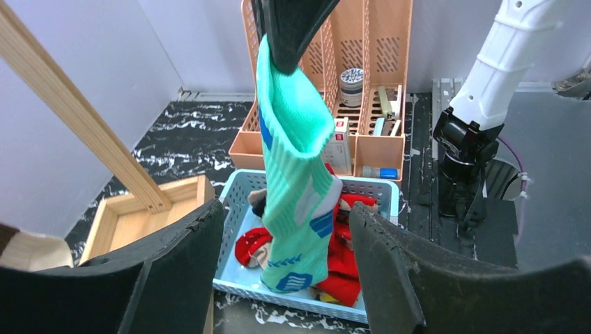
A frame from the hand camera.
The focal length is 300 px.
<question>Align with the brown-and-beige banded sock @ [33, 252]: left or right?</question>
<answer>Left.</answer>
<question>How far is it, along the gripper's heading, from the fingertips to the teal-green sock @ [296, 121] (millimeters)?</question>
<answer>39 millimeters.</answer>
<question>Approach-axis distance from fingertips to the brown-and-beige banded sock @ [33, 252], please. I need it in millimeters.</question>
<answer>49 millimeters.</answer>
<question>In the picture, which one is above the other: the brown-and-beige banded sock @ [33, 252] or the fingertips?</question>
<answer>The fingertips.</answer>
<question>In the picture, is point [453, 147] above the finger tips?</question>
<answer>Yes.</answer>
